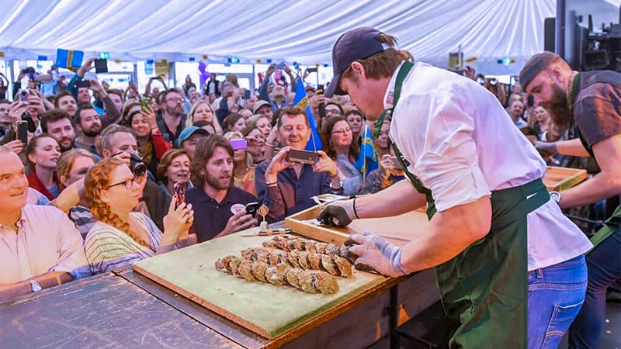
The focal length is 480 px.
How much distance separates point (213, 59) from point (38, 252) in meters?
9.34

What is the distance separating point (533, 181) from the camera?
1.39m

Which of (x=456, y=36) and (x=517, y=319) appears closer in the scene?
(x=517, y=319)

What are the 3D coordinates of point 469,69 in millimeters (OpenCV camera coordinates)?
(3342, -2214, 10125)

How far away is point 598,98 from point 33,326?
238 centimetres

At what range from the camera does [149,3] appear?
15.3ft

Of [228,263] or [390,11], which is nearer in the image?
[228,263]

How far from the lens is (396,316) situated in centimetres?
220

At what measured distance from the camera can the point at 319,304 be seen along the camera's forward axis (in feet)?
4.14

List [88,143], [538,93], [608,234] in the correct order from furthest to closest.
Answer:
[88,143] > [538,93] > [608,234]

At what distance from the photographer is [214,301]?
1.30 metres

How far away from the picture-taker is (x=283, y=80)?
10188mm

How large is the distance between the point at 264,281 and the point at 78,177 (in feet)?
4.91

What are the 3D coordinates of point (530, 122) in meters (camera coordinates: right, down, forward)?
(2.80, -0.66, 6.11)

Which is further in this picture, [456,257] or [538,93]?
[538,93]

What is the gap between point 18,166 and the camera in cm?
188

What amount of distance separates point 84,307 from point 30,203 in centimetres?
95

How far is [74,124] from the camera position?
405cm

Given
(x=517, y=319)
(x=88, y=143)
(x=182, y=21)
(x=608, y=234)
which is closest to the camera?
(x=517, y=319)

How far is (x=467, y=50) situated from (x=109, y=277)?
1090 centimetres

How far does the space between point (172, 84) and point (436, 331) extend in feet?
34.7

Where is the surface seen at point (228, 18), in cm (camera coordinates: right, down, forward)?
(-95, -182, 559)

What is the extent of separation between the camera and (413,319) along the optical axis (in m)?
2.43
